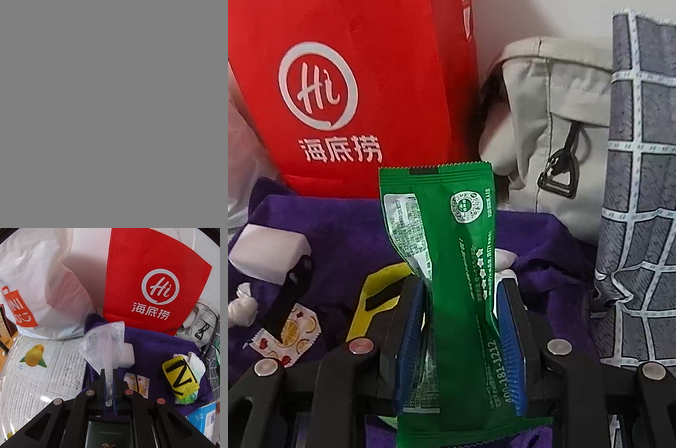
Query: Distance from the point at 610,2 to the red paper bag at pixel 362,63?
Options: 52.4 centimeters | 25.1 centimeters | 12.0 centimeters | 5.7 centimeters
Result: 25.1 centimeters
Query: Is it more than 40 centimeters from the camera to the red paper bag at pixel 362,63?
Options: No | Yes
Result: No
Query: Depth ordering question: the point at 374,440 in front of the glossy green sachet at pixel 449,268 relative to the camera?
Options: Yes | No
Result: No
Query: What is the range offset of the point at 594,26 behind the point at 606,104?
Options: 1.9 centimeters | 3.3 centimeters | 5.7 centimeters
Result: 5.7 centimeters
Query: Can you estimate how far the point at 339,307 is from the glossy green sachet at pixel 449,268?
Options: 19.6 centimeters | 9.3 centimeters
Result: 19.6 centimeters
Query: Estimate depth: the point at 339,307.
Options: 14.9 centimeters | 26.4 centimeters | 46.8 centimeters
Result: 26.4 centimeters
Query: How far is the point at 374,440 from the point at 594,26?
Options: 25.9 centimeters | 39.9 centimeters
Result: 39.9 centimeters
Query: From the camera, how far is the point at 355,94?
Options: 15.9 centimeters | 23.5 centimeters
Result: 23.5 centimeters
